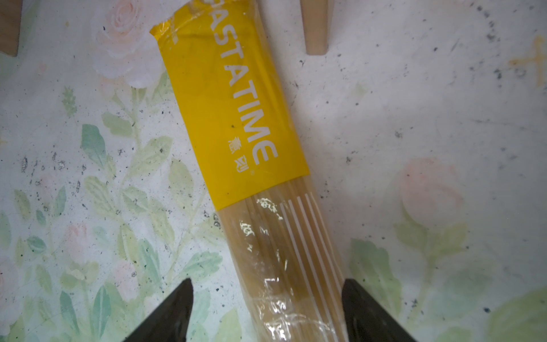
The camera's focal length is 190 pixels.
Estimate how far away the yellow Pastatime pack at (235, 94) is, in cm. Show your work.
True size ≈ 7.7 cm
Edges: (181, 114), (278, 79)
Size in the image = √((278 - 181)² + (114 - 79)²) = 103 px
Distance from the camera = focal length × true size / size in the image = 190 × 7.7 / 103 = 14.2 cm
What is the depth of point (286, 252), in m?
0.12
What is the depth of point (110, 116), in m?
0.20
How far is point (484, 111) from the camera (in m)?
0.12
